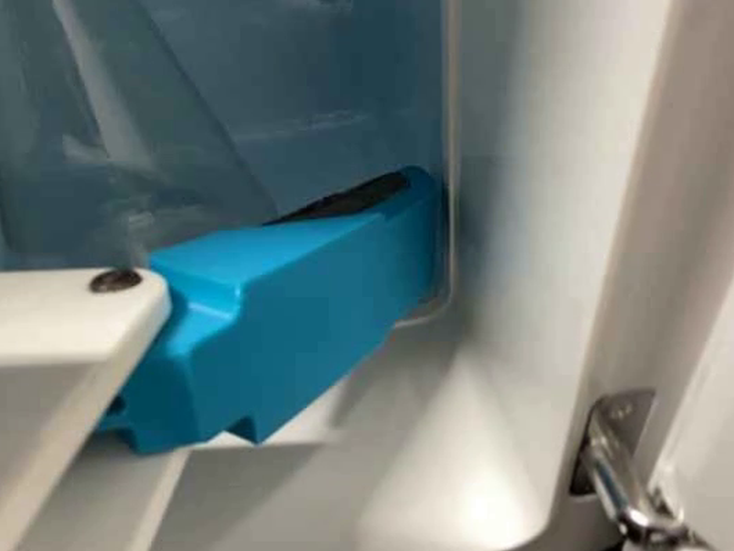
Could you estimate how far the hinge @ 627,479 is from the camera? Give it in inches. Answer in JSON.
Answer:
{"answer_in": 4.4}
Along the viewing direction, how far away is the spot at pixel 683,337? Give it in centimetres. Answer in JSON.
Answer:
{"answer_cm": 9.5}
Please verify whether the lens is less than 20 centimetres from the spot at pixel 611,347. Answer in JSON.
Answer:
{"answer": true}
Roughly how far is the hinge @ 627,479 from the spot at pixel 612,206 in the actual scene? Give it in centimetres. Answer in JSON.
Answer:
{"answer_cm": 5.6}
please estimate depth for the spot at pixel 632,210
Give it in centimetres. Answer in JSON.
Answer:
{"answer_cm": 8.3}
